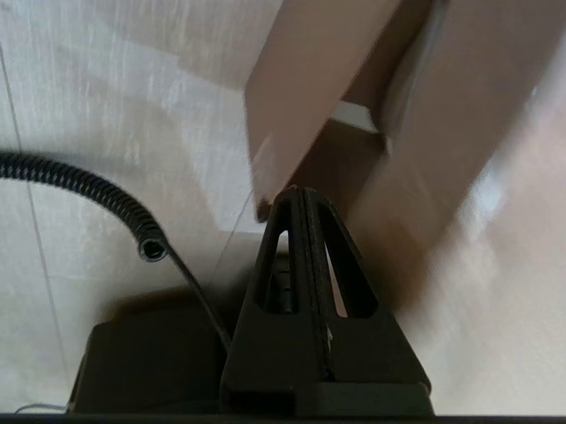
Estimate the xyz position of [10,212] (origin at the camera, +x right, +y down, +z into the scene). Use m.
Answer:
(-0.288, 0.001, 0.386)

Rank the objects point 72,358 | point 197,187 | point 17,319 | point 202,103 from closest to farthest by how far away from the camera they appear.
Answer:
point 202,103
point 197,187
point 17,319
point 72,358

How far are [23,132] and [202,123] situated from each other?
0.148m

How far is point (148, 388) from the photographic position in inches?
16.98

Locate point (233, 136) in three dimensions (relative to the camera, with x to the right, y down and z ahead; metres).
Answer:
(-0.046, -0.068, 0.346)

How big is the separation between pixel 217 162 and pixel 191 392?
26.2cm

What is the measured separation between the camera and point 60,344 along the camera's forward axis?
657mm

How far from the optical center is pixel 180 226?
0.439 metres

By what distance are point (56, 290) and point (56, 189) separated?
0.713 ft

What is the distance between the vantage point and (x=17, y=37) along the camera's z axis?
0.817 feet

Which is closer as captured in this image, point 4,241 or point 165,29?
point 165,29

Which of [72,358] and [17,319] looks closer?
[17,319]

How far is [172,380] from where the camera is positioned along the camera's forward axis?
0.437 m

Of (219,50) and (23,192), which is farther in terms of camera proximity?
(23,192)

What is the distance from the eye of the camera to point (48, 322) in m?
0.589

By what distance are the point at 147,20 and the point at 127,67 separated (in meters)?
0.040

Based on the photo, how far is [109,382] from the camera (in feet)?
1.454

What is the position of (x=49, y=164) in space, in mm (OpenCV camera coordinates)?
(-202, -41, 317)

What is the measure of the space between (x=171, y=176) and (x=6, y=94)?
0.147 meters

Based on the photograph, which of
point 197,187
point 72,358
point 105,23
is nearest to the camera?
point 105,23

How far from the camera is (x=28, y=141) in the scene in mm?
314

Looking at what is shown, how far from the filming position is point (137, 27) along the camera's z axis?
0.843ft

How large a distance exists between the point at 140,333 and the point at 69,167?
26.0 centimetres
